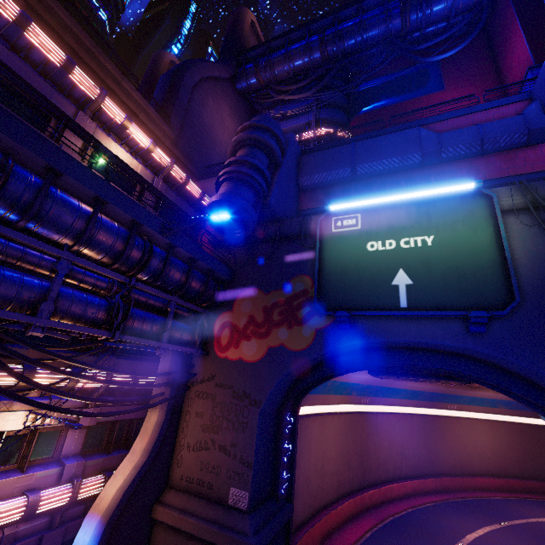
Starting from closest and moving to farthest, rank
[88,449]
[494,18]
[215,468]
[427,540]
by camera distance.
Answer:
[215,468] < [88,449] < [427,540] < [494,18]

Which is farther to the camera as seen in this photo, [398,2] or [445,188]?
[398,2]

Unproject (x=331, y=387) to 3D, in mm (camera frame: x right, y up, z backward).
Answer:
(4717, -9129, -21719)

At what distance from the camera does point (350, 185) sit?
17969mm

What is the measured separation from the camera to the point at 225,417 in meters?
13.5

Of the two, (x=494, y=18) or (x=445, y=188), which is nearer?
(x=445, y=188)

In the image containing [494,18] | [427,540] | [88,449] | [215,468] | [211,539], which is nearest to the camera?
[211,539]

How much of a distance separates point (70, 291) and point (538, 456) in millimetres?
54224

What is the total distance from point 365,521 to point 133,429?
20057mm

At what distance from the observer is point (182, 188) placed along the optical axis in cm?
2022

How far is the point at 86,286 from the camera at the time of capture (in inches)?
416

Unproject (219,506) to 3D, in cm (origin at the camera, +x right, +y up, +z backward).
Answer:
(-236, -1035, -1206)

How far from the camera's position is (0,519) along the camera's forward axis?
977 centimetres

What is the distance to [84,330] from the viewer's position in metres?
9.30

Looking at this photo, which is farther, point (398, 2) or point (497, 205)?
point (398, 2)

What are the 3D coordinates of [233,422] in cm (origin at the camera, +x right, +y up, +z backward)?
(-188, -730, -1323)

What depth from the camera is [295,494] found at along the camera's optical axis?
17375 millimetres

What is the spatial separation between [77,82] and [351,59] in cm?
2706

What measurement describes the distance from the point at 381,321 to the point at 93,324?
38.2 feet

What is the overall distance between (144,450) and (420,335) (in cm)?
1317

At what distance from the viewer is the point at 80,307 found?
9.48 metres

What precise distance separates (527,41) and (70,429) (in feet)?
128

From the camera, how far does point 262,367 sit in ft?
44.9
